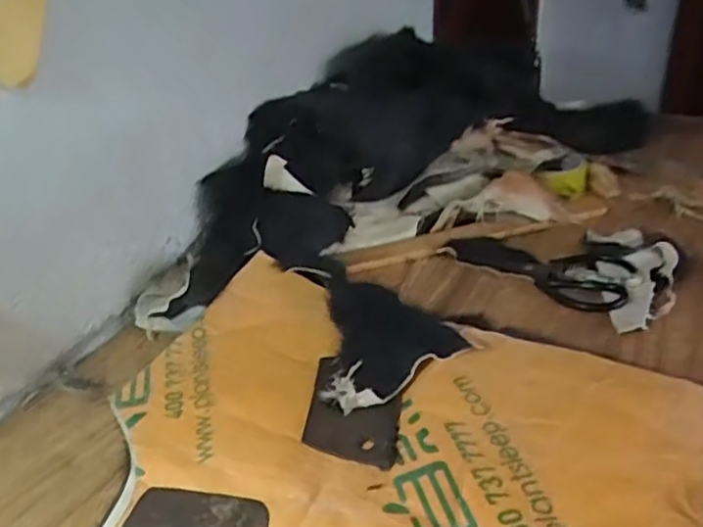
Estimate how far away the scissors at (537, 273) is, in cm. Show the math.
Opposite edges: (446, 243), (622, 306)
Actual size parallel to the image plane ≈ 24.8 cm
Size in the image = √((622 − 446)² + (306 − 243)²) = 187 px
Focal length ≈ 670 px
Distance from the camera = focal length × actual size ÷ size in the image = 670 × 24.8 ÷ 187 = 88.9 cm
